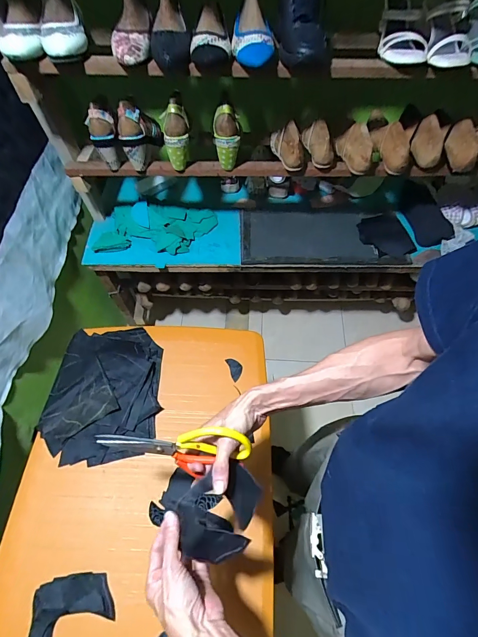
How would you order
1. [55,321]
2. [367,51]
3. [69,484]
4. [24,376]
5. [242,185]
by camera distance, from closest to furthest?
[69,484] < [367,51] < [24,376] < [55,321] < [242,185]

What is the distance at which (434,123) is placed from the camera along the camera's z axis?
2.828ft

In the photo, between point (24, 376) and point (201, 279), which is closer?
point (24, 376)

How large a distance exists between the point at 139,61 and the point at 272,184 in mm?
605

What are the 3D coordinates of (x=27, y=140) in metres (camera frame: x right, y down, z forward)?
(-0.557, -0.470, 0.855)

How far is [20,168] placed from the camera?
843 mm

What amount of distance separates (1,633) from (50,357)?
2.061ft

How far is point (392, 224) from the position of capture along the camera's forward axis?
3.647 ft

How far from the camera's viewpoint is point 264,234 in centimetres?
108.6

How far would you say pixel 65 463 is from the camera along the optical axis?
25.92 inches

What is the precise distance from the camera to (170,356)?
2.559ft

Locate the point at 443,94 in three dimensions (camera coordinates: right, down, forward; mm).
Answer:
(643, -706, 1022)

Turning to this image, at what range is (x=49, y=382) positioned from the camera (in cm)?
96.6

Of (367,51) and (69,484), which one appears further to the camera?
(367,51)

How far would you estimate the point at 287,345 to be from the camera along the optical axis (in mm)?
1683

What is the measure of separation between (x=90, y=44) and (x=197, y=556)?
3.391 feet

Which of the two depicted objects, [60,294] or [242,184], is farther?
[242,184]

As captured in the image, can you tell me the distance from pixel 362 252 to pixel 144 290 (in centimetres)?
80.8

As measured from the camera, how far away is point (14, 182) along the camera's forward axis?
0.819m

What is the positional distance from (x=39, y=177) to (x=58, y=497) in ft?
2.744

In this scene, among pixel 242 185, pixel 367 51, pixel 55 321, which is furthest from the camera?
pixel 242 185

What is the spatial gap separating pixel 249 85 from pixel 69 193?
666mm

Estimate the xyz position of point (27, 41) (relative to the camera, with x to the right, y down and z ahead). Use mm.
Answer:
(-415, -543, 636)
